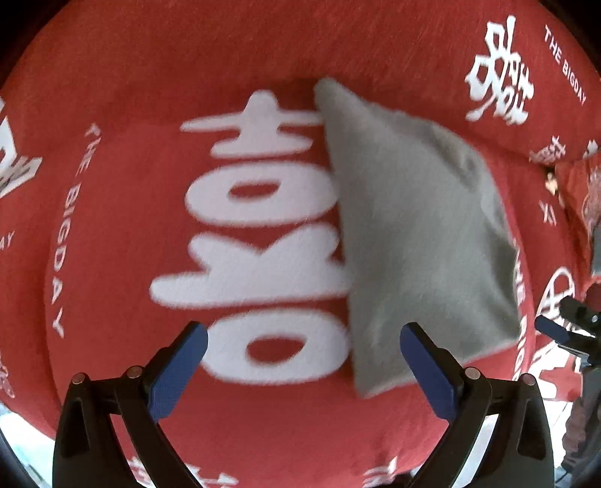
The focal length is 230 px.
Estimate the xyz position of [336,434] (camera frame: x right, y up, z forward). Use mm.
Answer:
(33, -171, 170)

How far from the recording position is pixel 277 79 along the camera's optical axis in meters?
0.210

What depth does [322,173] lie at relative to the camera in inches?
8.70

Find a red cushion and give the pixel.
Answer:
[579, 184]

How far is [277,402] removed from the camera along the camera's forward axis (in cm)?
17.0

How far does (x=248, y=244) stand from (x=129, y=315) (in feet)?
0.456

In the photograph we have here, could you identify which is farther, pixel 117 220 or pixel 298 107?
pixel 298 107

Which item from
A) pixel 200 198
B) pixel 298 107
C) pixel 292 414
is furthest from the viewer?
pixel 298 107

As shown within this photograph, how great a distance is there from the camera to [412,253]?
168 millimetres

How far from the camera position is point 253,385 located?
0.168 meters

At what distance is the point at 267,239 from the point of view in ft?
0.647

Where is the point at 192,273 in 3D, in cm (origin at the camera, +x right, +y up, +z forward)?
(-9.5, -1.6, 18.3)

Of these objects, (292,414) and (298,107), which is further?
(298,107)

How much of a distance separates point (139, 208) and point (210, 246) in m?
0.101

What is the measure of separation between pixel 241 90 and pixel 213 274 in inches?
8.57

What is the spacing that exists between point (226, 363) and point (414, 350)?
146 mm

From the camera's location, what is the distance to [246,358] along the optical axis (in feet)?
0.564

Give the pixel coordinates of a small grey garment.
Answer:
[417,233]

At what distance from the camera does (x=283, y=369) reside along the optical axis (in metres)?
0.174
